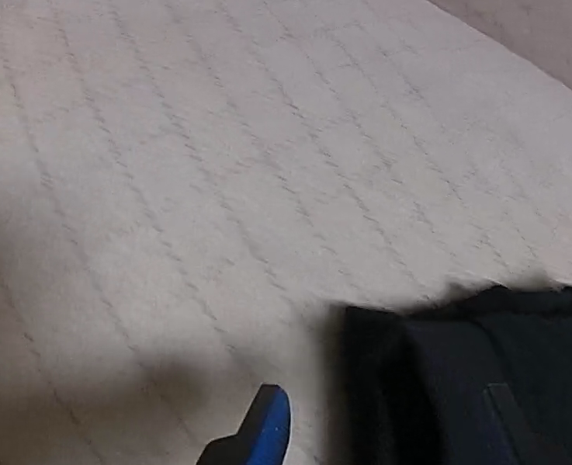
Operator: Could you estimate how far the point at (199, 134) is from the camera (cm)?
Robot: Approximately 21.6cm
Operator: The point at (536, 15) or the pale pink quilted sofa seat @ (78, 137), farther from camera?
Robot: The point at (536, 15)
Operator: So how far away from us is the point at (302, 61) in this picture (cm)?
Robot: Approximately 27.1cm
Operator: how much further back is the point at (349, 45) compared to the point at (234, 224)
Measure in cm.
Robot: Approximately 9.9cm
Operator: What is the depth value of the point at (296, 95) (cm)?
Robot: Approximately 25.5cm
